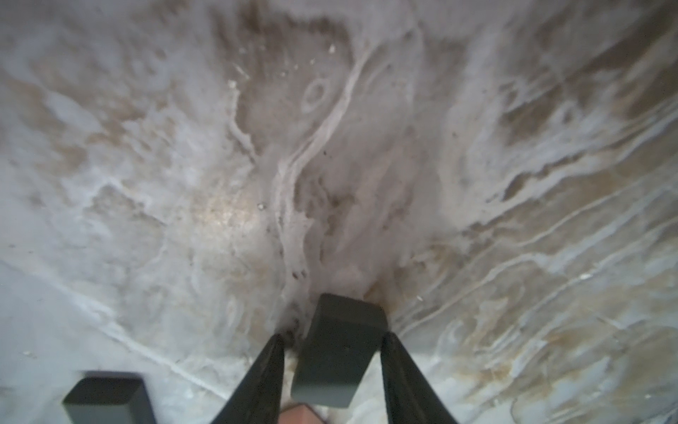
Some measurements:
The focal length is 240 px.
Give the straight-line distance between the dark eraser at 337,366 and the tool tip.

about 9 millimeters

